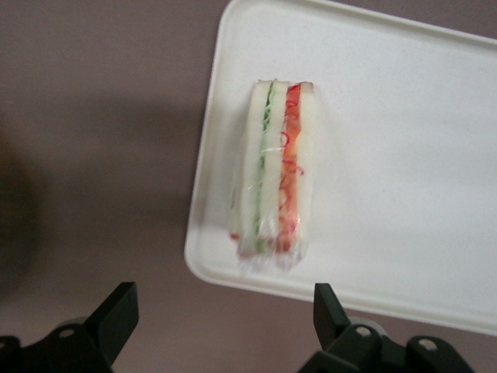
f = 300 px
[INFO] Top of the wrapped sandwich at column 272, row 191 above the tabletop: 10.2 centimetres.
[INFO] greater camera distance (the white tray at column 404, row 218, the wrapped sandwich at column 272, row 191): The white tray.
